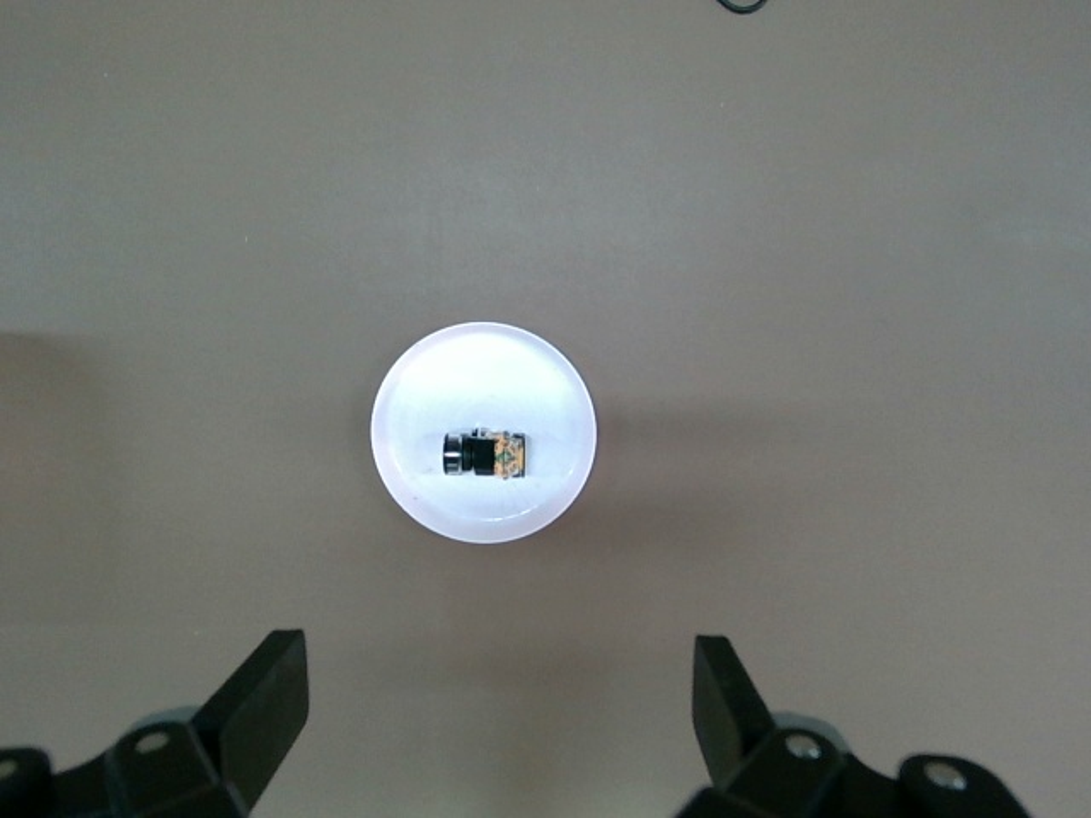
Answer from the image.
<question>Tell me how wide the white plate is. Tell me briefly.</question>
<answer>Around 0.185 m, I'd say.</answer>
